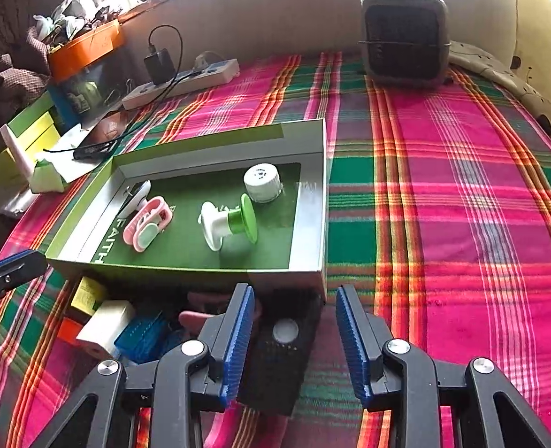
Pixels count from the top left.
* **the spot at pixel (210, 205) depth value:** 0.192 metres
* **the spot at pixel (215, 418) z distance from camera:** 0.127 metres
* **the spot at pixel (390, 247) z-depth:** 0.173 metres
